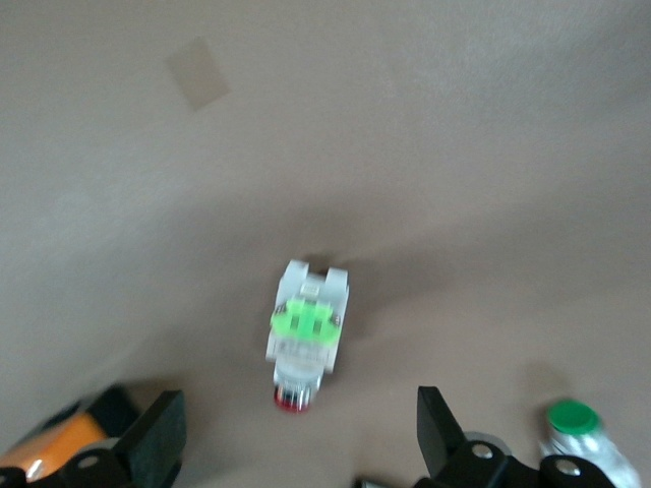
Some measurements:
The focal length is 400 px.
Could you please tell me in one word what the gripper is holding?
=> Nothing
From the surface at <394, 95>, how far is the spot at <304, 325>?
=> 12.6cm.
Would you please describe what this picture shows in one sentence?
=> A small white item with a bright green part and a red end lies on a plain beige surface, with black gripper parts, an orange object and a green-capped item along the bottom edge.
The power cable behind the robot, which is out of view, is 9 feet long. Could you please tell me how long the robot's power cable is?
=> 9 feet
Give me the depth of the spot at <304, 325>.
=> 20.6cm.
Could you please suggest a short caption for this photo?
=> White and green item on beige surface
